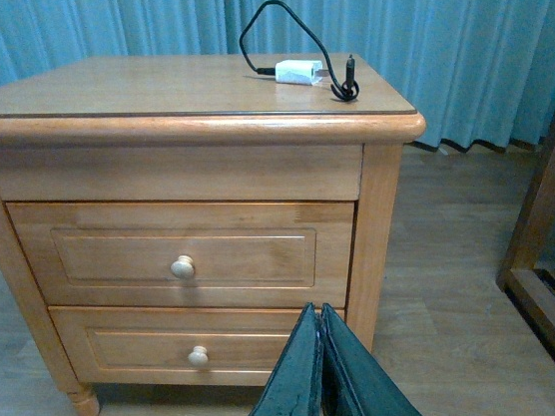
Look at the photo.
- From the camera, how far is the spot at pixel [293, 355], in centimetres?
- about 7.7 cm
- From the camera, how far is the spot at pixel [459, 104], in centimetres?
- about 150.2 cm
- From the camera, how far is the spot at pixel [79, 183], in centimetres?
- about 39.9 cm
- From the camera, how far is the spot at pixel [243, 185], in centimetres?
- about 39.5 cm
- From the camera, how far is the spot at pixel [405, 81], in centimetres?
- about 145.2 cm
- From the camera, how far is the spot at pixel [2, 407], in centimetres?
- about 64.1 cm
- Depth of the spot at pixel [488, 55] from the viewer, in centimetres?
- about 137.8 cm
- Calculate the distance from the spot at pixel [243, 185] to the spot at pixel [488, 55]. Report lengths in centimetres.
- about 133.9 cm
